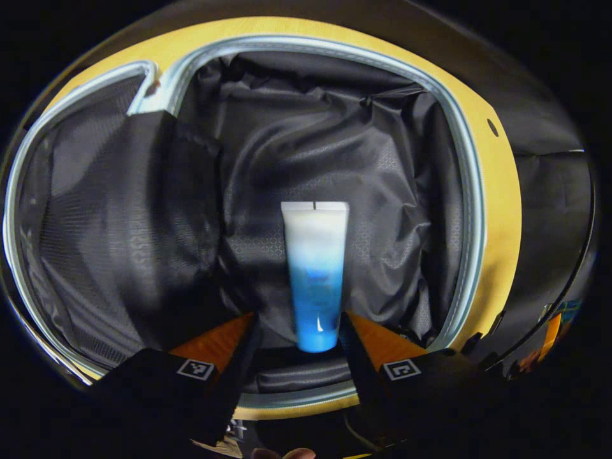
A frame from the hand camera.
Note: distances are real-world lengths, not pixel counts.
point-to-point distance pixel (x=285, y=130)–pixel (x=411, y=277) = 0.19 m
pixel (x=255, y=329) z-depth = 0.12 m
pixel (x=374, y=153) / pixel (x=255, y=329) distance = 0.19 m
